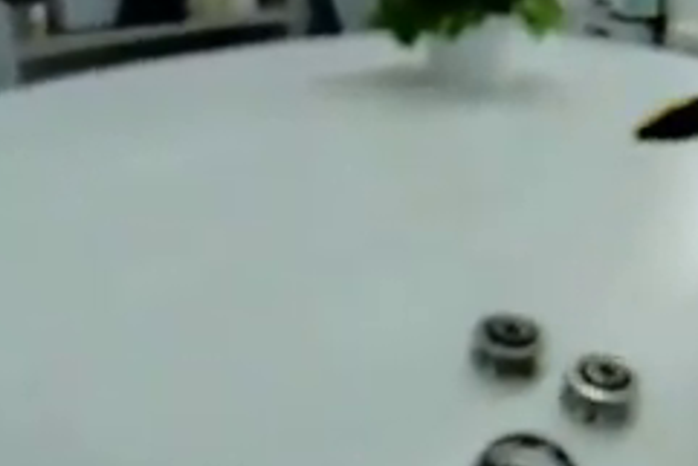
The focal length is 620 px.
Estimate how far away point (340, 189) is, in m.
0.568
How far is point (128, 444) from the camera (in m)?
0.271
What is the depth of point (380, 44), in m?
1.421
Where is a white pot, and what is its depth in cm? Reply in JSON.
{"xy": [476, 59], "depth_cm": 95.5}
